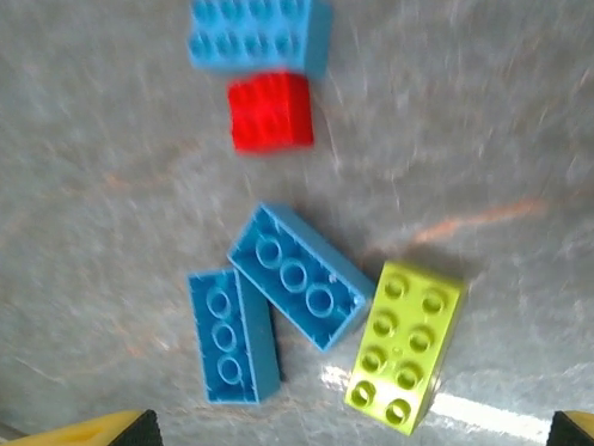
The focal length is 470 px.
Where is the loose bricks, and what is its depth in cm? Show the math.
Pixel: (404, 344)
Endpoints: (379, 420), (428, 272)
Size in pixels = sqrt((428 - 379)^2 + (420 - 272)^2) = 156 px
True size: about 6.5 cm
Depth = focal length * true size / size in pixels = 470 * 6.5 / 156 = 19.6 cm
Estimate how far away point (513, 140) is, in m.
0.180
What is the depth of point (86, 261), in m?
0.292
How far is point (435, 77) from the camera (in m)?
0.190
